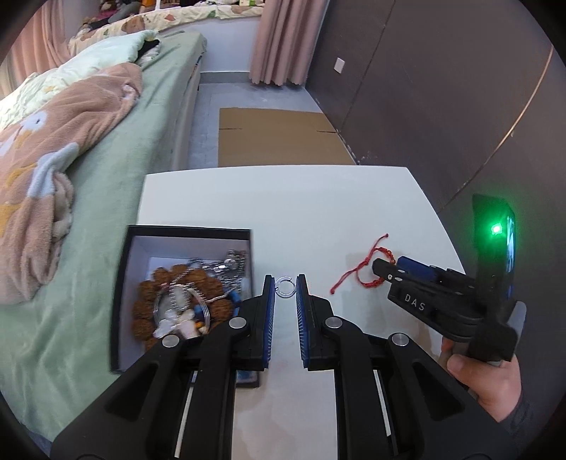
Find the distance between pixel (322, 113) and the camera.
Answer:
approximately 1324 mm
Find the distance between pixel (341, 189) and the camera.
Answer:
approximately 298 mm
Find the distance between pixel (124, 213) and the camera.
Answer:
approximately 217 mm
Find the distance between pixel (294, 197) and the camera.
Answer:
approximately 273 mm
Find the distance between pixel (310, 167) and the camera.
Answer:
approximately 309 mm
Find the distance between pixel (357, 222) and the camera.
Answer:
approximately 271 mm
